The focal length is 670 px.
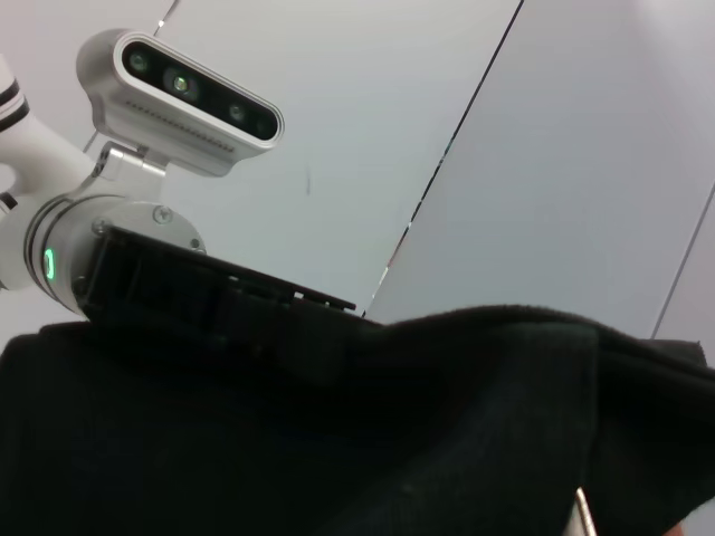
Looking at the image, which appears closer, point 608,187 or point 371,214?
point 608,187

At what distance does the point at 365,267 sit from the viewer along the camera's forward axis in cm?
89.0

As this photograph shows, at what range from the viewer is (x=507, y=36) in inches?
37.28

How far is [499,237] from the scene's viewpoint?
0.801 m

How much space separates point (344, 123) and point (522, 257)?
0.277 metres

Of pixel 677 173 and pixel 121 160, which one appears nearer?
pixel 121 160

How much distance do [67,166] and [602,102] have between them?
0.626m

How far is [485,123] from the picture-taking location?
90.0 centimetres

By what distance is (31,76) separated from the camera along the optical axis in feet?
2.199

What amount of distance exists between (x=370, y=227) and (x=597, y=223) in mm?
290

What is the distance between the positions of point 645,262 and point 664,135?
0.147 m

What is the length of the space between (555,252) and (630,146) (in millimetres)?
138

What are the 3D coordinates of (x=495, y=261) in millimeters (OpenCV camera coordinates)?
(152, -9, 789)

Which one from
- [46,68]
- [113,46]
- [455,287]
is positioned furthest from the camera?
[455,287]

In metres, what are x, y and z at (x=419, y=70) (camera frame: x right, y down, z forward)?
(0.071, -0.261, 0.891)

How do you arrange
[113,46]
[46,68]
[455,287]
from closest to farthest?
[113,46] < [46,68] < [455,287]

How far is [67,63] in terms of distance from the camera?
68.4cm

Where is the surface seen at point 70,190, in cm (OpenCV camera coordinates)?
(-15.0, -4.0, 34.7)

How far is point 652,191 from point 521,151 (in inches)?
7.39

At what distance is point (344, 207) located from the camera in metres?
0.863

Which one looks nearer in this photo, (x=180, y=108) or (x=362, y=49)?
(x=180, y=108)

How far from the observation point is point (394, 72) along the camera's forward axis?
87.4 centimetres

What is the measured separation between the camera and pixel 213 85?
33.1 centimetres
